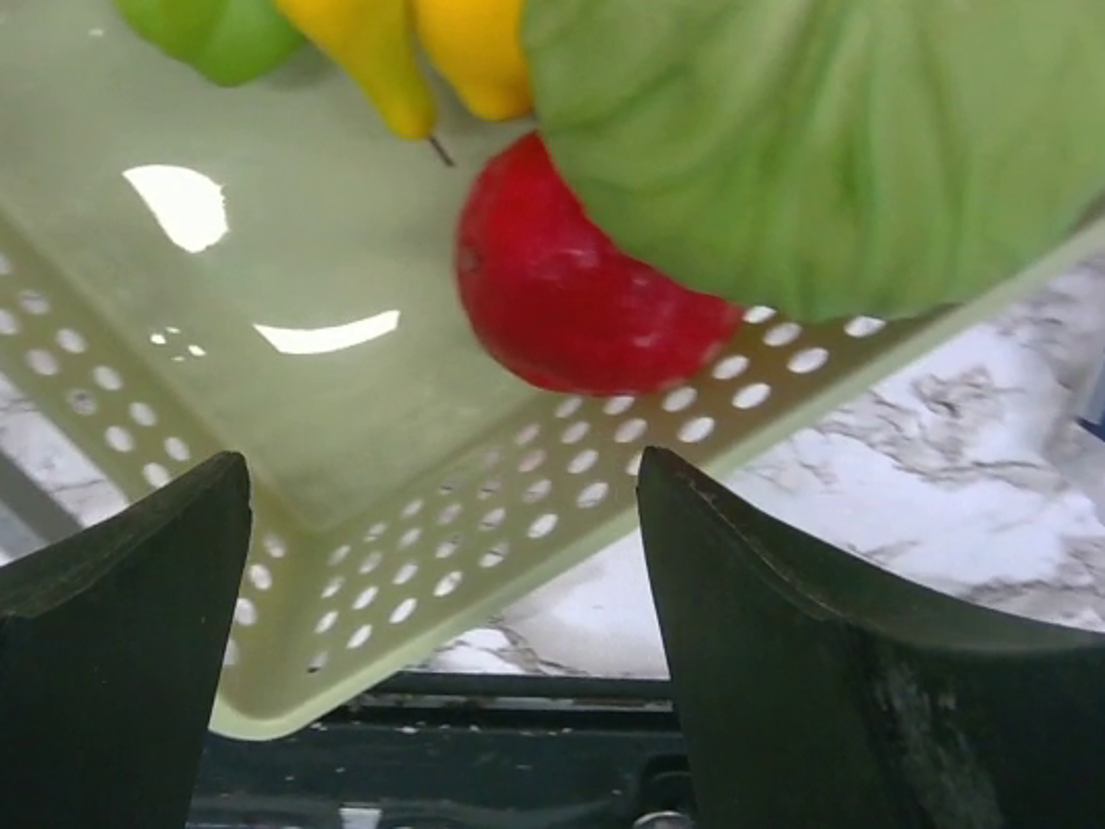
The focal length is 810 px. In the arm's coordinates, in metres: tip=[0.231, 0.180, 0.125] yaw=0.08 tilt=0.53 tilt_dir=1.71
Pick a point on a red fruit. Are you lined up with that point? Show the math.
Red fruit: at (577, 317)
Going straight down, the gripper lands at: (465, 311)
Error right in the picture ≈ 0.028 m
Error up in the picture ≈ 0.018 m
Picture right, in the arm's axes = (cos(yaw), sin(yaw)) = (cos(0.08), sin(0.08)) = (0.997, 0.080)
Picture up, in the arm's axes = (-sin(yaw), cos(yaw)) = (-0.080, 0.997)
Move = error right · picture right + error up · picture up = 0.028 · (0.997, 0.080) + 0.018 · (-0.080, 0.997) = (0.026, 0.020) m
Target = tip + move = (0.231, 0.180) + (0.026, 0.020) = (0.257, 0.200) m
Distance to move = √(0.026² + 0.020²) = 0.033 m
Lined up (within 0.02 m)? 0.033 ≥ 0.02, so no
